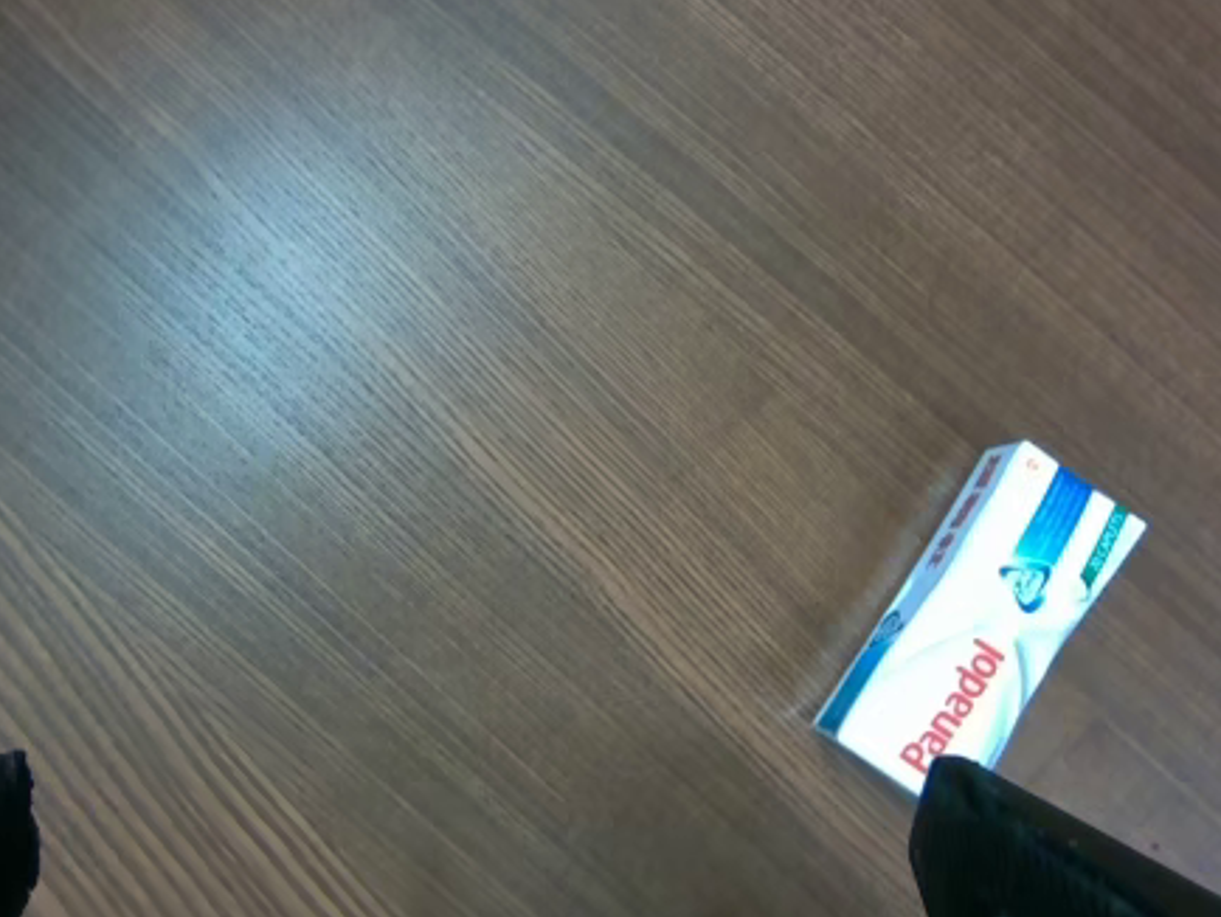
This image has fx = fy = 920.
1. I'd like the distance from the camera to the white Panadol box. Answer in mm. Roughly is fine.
300 millimeters.
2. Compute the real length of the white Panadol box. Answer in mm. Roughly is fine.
118 millimeters.
